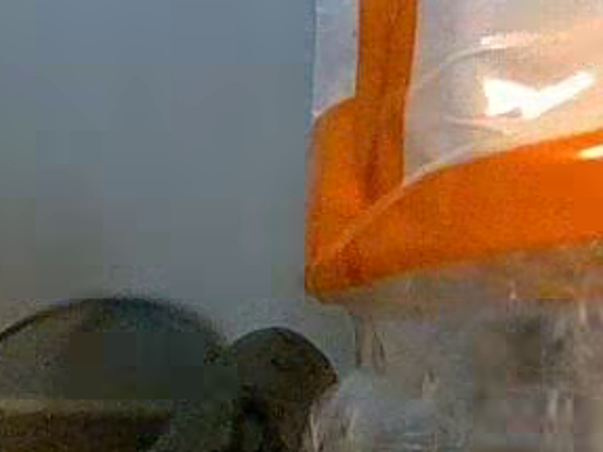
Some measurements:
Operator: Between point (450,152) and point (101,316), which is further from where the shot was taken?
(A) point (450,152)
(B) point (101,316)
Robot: (B) point (101,316)
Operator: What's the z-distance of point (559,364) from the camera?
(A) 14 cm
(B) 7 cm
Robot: (B) 7 cm
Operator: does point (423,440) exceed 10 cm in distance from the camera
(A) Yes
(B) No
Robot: (B) No
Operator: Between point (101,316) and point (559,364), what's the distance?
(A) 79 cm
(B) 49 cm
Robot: (A) 79 cm
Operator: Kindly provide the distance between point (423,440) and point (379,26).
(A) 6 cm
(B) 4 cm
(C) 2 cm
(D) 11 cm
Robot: (B) 4 cm
